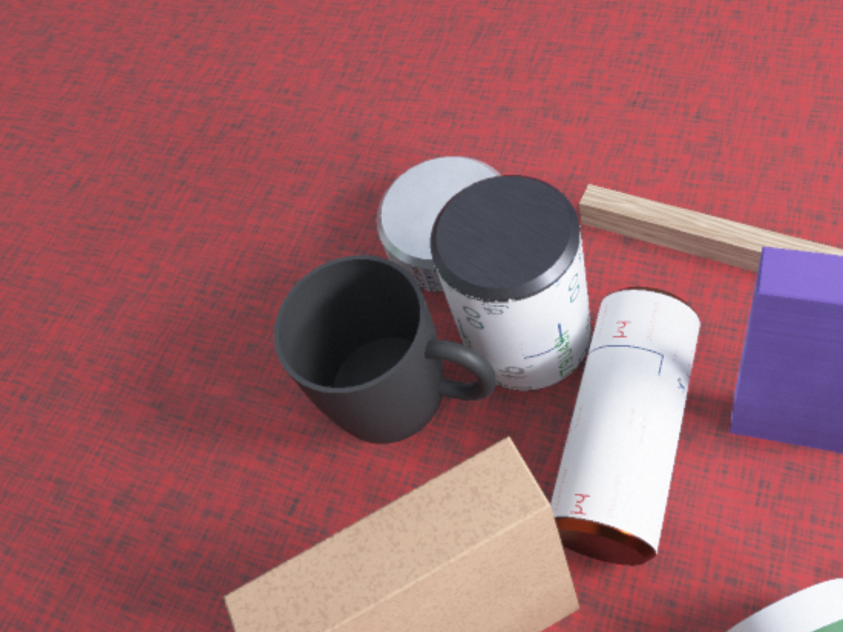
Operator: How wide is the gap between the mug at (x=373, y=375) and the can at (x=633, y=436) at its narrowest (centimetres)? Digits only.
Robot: 4
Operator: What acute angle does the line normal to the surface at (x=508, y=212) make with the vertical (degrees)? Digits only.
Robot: 0
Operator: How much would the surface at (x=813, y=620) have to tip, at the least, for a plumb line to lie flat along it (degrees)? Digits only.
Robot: 84
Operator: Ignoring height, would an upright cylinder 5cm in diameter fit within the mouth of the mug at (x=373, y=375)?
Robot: yes
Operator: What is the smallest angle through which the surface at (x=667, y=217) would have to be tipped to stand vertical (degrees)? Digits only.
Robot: 89
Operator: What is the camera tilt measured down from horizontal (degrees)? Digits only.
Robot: 58
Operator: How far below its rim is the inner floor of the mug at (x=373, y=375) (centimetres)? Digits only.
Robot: 8
